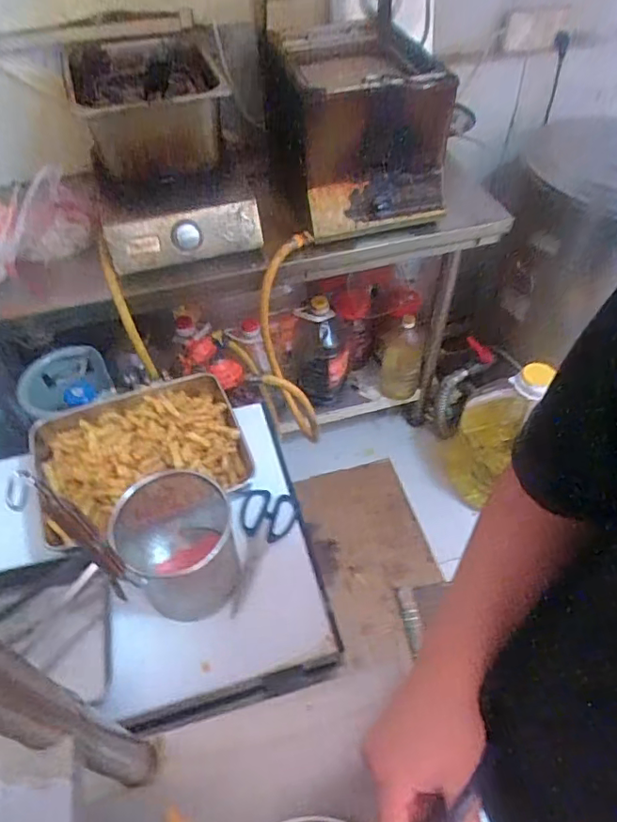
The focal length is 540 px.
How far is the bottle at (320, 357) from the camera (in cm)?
149.3
